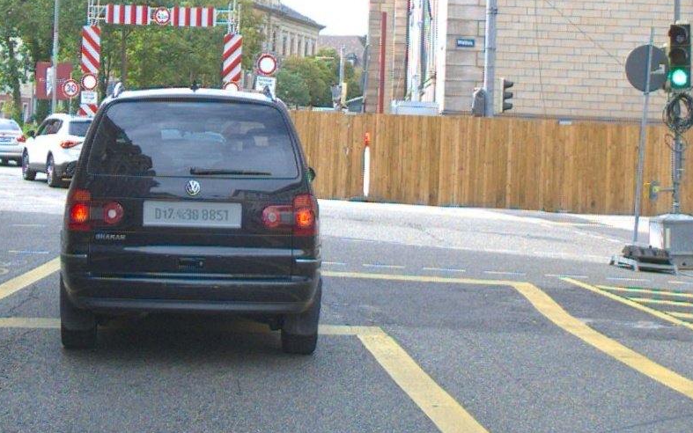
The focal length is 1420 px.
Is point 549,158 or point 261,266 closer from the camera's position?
point 261,266

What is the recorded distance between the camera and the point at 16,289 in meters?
12.8

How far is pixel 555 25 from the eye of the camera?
3854cm

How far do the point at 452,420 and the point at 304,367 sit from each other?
168cm

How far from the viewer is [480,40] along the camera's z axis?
38.4 metres

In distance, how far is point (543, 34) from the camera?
3856cm

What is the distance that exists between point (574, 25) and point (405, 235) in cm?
1747

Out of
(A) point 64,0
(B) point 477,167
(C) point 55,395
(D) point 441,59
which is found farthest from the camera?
(A) point 64,0

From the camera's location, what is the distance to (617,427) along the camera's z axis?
783 centimetres

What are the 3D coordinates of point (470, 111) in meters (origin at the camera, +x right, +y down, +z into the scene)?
(3.30, -2.69, 38.48)

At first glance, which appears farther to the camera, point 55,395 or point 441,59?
point 441,59

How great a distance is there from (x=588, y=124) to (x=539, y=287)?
62.6 feet

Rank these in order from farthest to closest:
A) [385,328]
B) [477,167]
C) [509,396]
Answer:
1. [477,167]
2. [385,328]
3. [509,396]

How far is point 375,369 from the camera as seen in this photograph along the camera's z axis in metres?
9.40

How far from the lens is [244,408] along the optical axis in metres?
7.70

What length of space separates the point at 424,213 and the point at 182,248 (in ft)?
64.9

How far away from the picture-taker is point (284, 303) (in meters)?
8.87

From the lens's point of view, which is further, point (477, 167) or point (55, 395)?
point (477, 167)

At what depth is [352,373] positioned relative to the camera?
357 inches

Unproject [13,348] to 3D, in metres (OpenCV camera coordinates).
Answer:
(-2.24, 0.85, 9.49)

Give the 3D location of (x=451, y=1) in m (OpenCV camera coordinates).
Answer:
(2.80, -5.51, 38.40)

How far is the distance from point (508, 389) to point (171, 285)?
2133 millimetres

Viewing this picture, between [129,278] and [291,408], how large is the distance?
1537 mm
